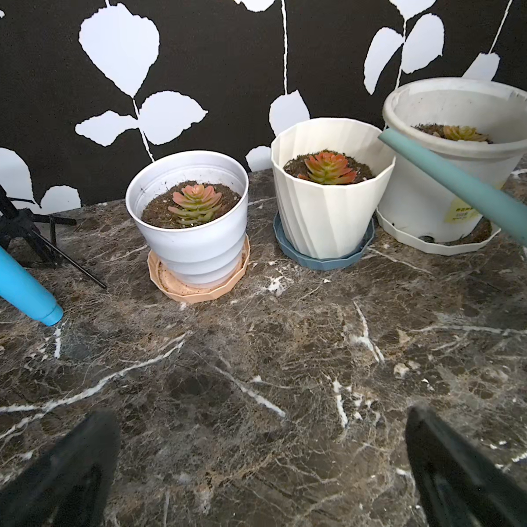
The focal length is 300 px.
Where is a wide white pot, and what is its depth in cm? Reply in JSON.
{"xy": [199, 251], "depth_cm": 29.9}
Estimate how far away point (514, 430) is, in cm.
25.5
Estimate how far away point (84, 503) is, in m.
0.08
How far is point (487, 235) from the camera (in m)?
0.39
